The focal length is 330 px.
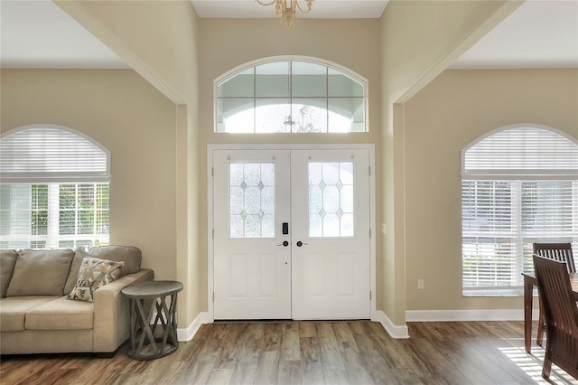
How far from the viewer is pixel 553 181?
423 centimetres

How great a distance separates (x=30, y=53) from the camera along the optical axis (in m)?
3.78

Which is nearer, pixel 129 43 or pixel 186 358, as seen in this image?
pixel 129 43

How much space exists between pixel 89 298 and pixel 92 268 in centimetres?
32

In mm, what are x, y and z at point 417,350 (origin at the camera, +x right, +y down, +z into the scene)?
(1281, 1569, 3281)

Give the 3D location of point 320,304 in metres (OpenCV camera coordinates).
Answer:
(0.38, 1.38, 4.07)

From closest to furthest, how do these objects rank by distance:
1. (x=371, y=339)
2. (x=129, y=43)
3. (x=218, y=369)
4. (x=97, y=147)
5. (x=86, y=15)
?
(x=86, y=15) < (x=129, y=43) < (x=218, y=369) < (x=371, y=339) < (x=97, y=147)

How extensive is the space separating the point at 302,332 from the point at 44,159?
384 centimetres

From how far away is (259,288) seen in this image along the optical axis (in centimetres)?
407

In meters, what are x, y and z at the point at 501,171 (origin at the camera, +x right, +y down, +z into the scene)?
(2.71, -0.27, 4.20)

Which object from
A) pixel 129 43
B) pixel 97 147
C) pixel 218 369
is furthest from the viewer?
pixel 97 147

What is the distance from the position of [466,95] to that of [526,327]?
8.99 ft

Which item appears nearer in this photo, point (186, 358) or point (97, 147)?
point (186, 358)

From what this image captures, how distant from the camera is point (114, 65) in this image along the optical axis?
407 cm

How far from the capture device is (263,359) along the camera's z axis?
122 inches

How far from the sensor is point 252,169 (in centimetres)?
412

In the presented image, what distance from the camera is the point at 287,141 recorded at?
13.5 ft

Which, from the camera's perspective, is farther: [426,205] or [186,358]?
[426,205]

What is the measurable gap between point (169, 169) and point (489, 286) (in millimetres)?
4343

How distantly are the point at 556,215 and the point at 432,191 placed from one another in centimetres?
168

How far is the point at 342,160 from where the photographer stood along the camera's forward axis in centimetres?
411

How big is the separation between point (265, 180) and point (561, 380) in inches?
132

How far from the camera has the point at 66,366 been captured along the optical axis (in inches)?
118
